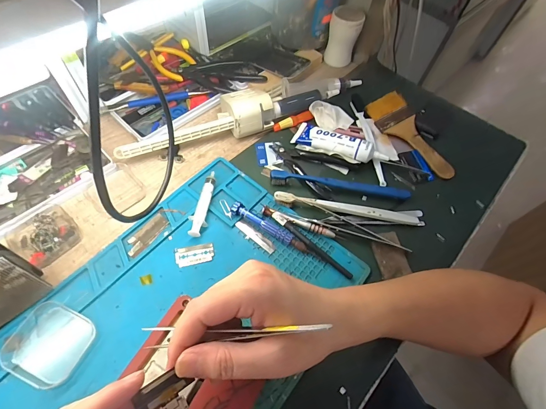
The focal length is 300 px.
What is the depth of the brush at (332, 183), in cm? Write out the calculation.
Edges: (269, 176), (410, 193)
Actual span across the line of sight ~ 18.9 cm
Apparent span = sqrt((410 - 269)**2 + (193 - 176)**2) = 142 px
Depth = focal length * actual span / apparent span = 300 * 18.9 / 142 = 39.9 cm
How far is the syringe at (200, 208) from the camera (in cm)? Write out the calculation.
Edges: (212, 171), (198, 237)
Actual span across the line of sight ~ 8.4 cm
Apparent span = sqrt((212 - 198)**2 + (237 - 171)**2) = 67 px
Depth = focal length * actual span / apparent span = 300 * 8.4 / 67 = 37.6 cm
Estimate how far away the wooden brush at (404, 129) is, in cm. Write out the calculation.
Edges: (384, 94), (446, 179)
Actual span across the line of sight ~ 16.0 cm
Apparent span = sqrt((446 - 384)**2 + (179 - 94)**2) = 105 px
Depth = focal length * actual span / apparent span = 300 * 16.0 / 105 = 45.7 cm
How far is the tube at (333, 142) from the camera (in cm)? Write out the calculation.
Edges: (295, 133), (389, 159)
Actual span across the line of sight ~ 14.1 cm
Apparent span = sqrt((389 - 295)**2 + (159 - 133)**2) = 98 px
Depth = focal length * actual span / apparent span = 300 * 14.1 / 98 = 43.2 cm
